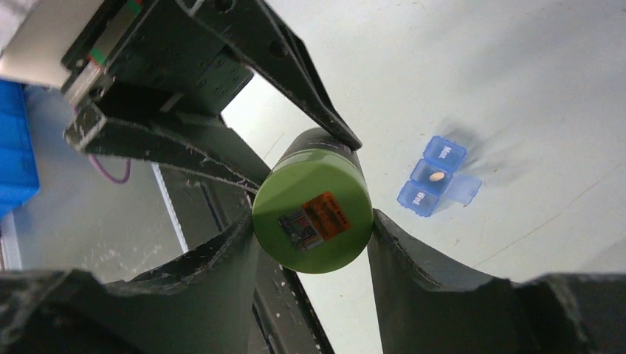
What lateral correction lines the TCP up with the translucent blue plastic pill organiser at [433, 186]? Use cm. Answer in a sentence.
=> In the left-right direction, the translucent blue plastic pill organiser at [433, 186] is displaced from the claw by 12.6 cm to the right.
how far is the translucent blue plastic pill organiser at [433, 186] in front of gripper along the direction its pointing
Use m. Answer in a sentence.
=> Ignoring sideways offset, the translucent blue plastic pill organiser at [433, 186] is ahead of the fingertips along the tool axis by 0.127 m.
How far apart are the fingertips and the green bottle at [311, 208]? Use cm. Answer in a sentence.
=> The distance separating the green bottle at [311, 208] from the fingertips is 2.6 cm.
